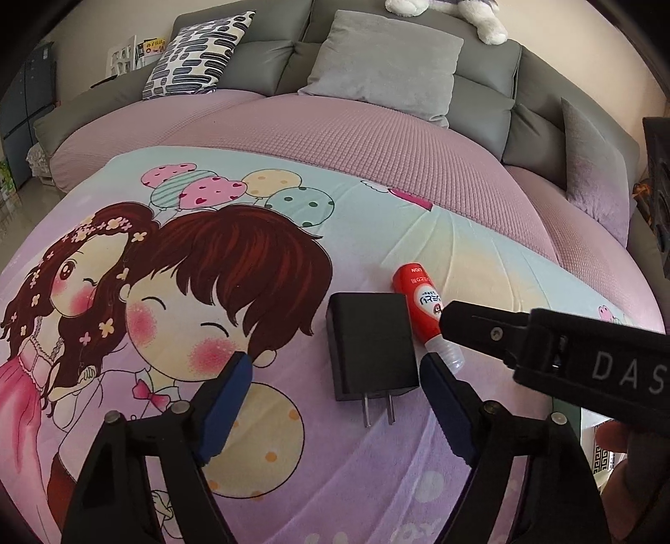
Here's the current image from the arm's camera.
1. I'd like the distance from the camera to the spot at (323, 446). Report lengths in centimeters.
10.9 cm
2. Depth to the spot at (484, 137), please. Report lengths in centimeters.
60.5 cm
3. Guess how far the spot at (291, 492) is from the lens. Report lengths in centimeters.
9.2 cm
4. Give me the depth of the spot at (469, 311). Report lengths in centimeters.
10.0 cm
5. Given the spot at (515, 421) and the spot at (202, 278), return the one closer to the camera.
The spot at (515, 421)
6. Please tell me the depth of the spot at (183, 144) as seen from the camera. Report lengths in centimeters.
31.2 cm
